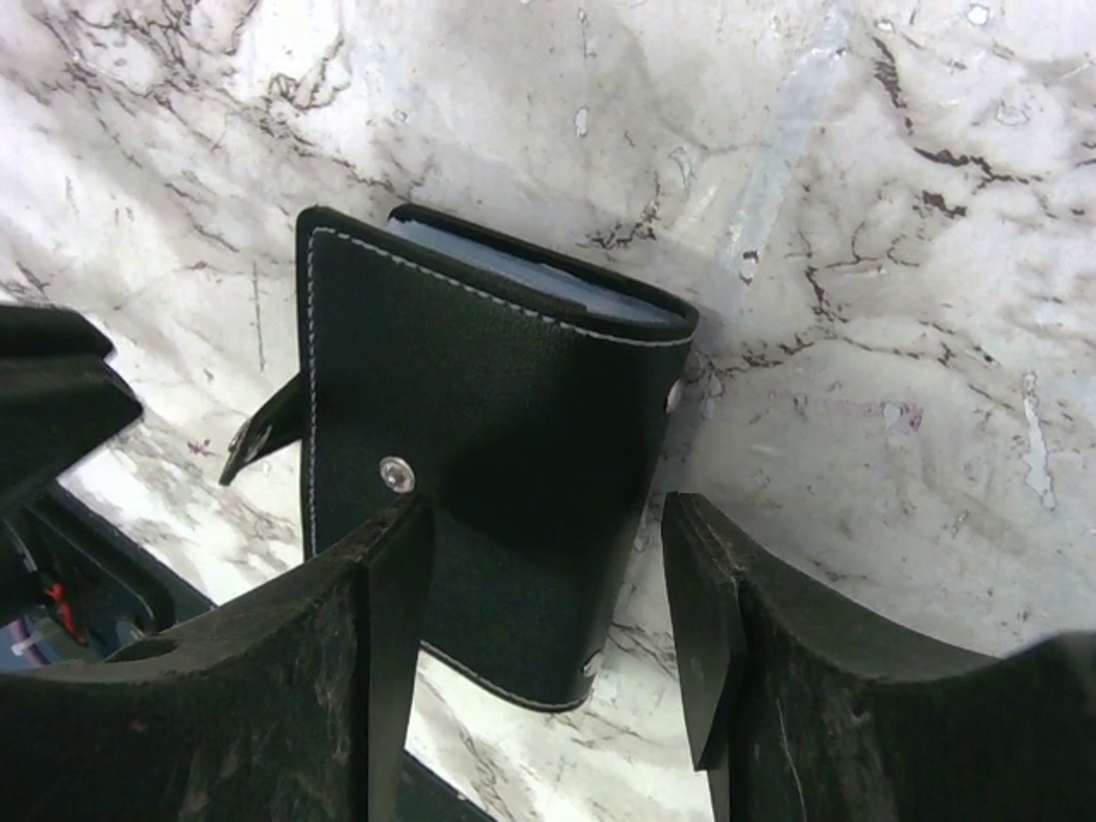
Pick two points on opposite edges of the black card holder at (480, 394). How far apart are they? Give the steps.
Physical size: about 8.5 cm
Edge pixels: (272, 397), (643, 507)
Size in the image = sqrt((643 - 272)^2 + (507 - 397)^2) = 387 px
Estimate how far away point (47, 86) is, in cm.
21.0
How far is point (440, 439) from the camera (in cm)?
14.8
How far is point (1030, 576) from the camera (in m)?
0.127
